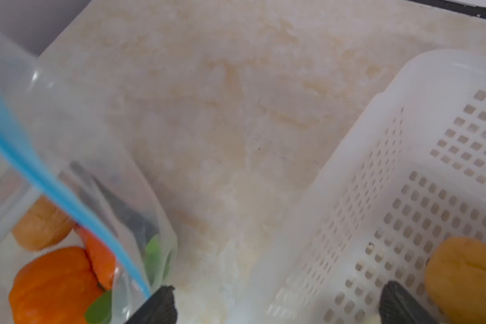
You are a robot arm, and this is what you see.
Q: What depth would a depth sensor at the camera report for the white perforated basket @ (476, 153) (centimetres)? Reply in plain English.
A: Roughly 22.5cm from the viewpoint.
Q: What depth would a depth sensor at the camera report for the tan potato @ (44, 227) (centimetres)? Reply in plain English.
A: Roughly 23.2cm from the viewpoint.
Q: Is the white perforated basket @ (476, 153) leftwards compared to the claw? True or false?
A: False.
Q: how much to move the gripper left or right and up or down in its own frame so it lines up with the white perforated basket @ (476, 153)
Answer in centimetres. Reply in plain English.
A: The gripper should go 16.9cm to the right and 2.0cm down.
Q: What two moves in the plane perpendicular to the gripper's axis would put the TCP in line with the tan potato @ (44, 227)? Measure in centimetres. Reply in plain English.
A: To line the gripper up with the tan potato @ (44, 227) in its own frame, it should move 19.8cm to the left and 7.7cm down.
